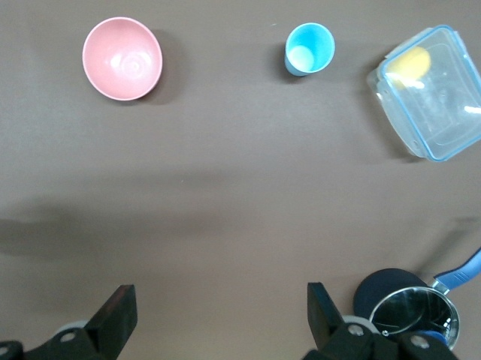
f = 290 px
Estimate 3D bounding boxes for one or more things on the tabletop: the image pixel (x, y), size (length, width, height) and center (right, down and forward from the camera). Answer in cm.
- blue cup: [310, 47]; [7.6, 7.4, 7.2]; [11.2, -21.7, 49.8] cm
- pink bowl: [122, 58]; [13.1, 12.6, 4.9]; [-20.1, -20.9, 51.2] cm

